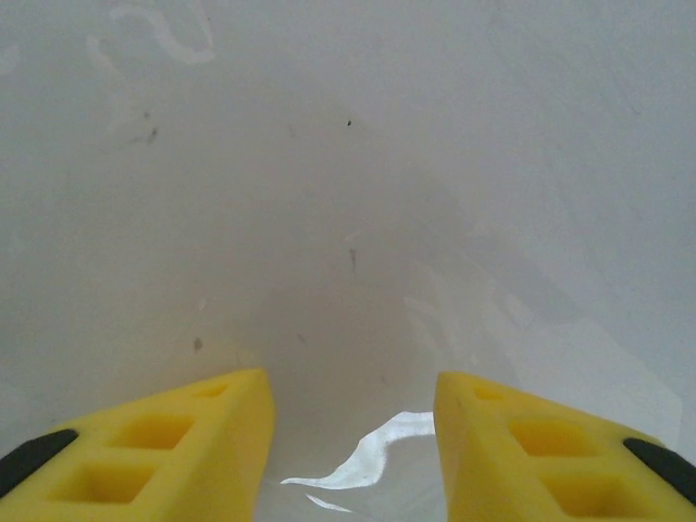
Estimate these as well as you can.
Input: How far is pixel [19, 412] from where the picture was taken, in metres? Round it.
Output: 0.07 m
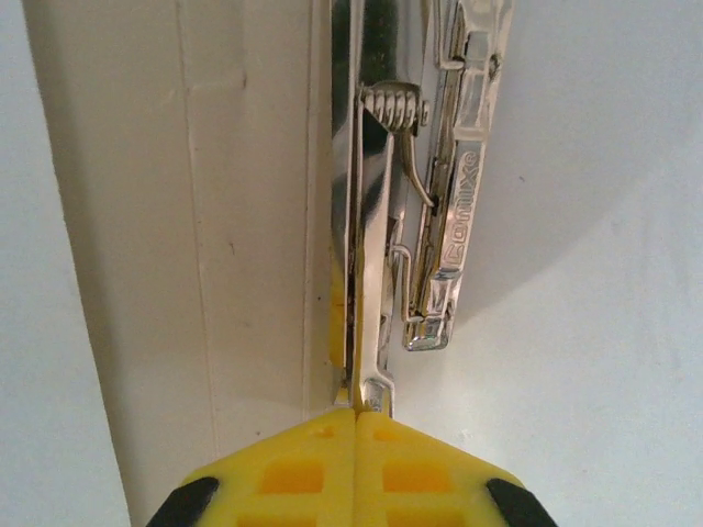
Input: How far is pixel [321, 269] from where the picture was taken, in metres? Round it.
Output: 0.09 m
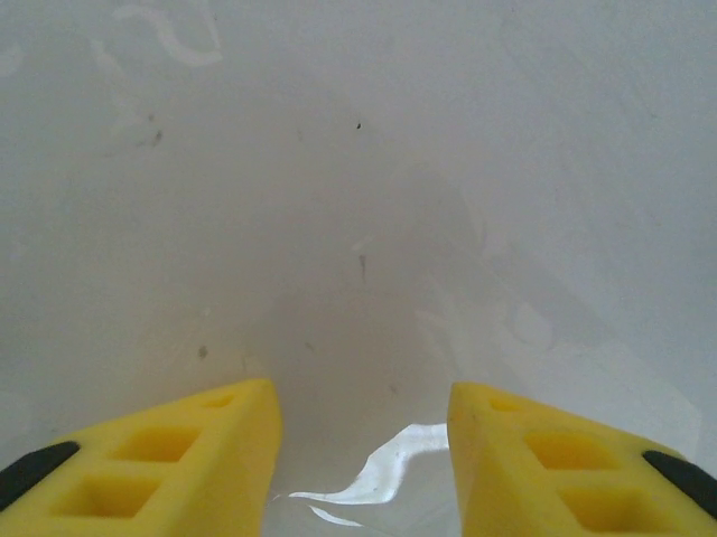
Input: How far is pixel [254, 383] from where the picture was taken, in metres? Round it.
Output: 0.09 m
